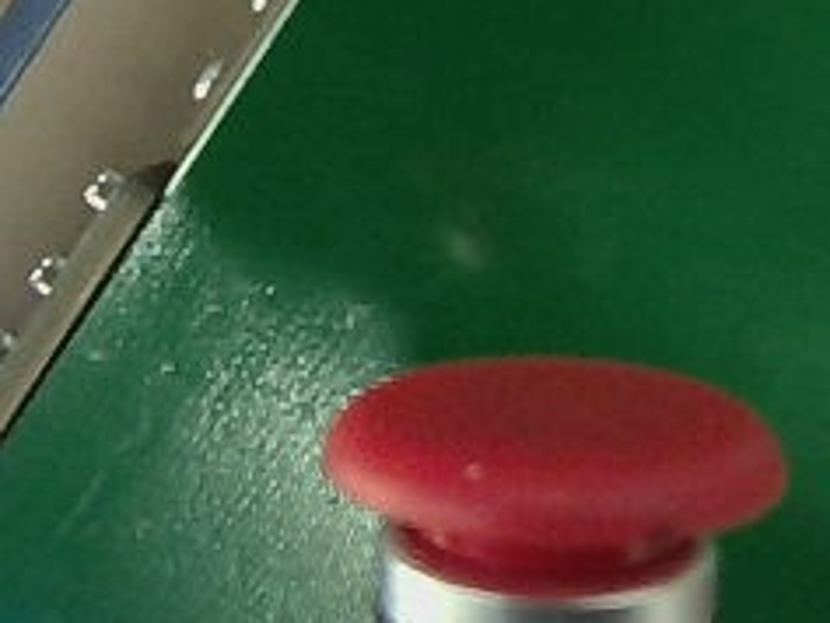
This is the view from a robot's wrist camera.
What distance is the red-capped button from the camera at? -> Approx. 139 millimetres
Can u tell how long the red-capped button is -> Approx. 42 millimetres
